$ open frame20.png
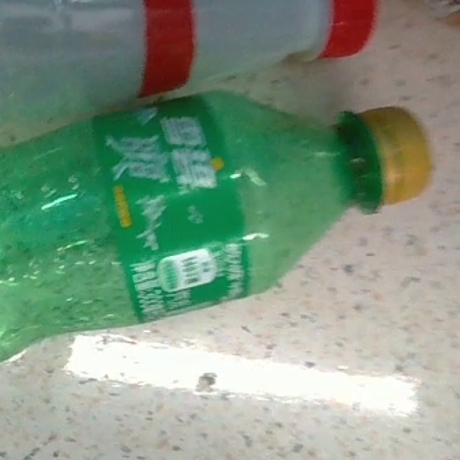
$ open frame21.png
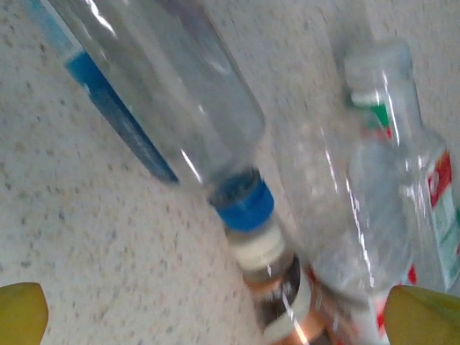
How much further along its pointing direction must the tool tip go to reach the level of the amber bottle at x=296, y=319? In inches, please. 3.0 inches
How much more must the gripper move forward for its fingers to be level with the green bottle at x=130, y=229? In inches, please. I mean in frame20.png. 1.7 inches
